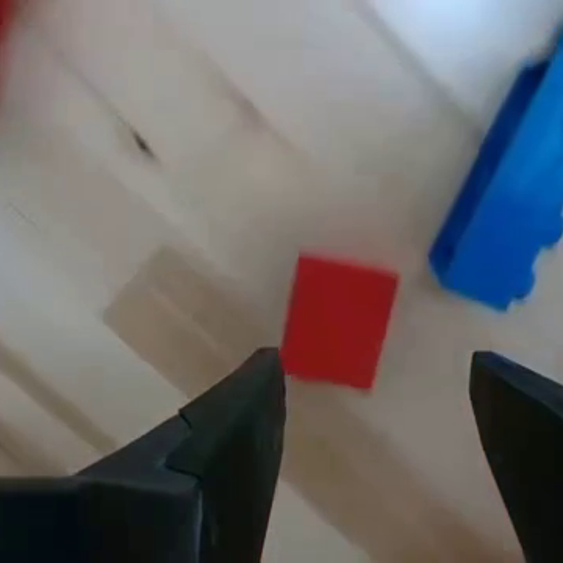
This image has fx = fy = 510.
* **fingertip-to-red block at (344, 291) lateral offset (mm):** 8 to the left
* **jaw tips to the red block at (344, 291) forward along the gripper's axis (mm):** 44
